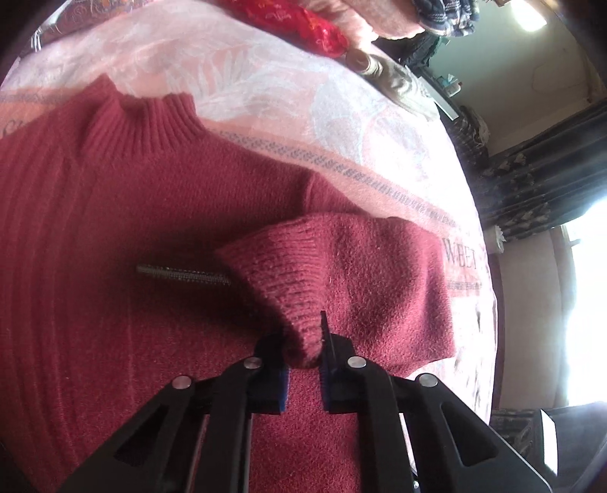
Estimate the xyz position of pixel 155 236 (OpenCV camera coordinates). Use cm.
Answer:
(-9.2, -1.4, 12.3)

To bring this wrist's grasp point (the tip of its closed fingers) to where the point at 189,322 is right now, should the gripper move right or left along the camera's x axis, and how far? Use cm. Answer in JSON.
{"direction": "left", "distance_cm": 6.7}

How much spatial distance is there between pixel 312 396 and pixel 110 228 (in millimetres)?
177

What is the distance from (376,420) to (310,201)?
6.17 inches

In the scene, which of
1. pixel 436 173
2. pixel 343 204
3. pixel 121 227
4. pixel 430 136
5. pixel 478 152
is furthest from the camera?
pixel 478 152

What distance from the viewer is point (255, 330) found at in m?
0.141

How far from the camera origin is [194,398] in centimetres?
6.1

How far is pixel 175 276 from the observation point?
126mm

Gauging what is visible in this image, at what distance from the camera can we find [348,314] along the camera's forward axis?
0.160 meters

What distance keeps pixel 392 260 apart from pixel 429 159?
0.327 m

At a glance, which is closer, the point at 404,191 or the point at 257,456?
the point at 257,456

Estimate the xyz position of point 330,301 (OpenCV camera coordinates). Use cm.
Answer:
(1.8, 2.9, 15.4)

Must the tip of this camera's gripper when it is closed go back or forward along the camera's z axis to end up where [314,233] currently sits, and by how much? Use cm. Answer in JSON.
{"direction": "forward", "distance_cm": 2.4}

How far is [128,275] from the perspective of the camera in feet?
0.363

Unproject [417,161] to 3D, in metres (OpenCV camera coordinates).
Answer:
(0.197, -0.166, 0.343)

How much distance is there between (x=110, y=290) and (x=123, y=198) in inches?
2.33

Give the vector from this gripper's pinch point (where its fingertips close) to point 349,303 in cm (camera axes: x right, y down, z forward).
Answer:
(3.3, -0.2, 3.1)

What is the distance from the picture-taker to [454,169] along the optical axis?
1.552 feet

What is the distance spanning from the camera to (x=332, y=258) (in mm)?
160

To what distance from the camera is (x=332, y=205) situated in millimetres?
195

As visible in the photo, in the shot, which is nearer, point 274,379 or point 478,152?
point 274,379

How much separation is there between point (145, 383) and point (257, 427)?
7.8cm

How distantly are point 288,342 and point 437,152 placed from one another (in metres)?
0.535

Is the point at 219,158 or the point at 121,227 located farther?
the point at 219,158

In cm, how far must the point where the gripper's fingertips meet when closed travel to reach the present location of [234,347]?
4.7

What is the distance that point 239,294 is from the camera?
0.140m

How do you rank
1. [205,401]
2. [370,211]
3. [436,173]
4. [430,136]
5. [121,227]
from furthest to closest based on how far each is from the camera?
[430,136]
[436,173]
[370,211]
[121,227]
[205,401]
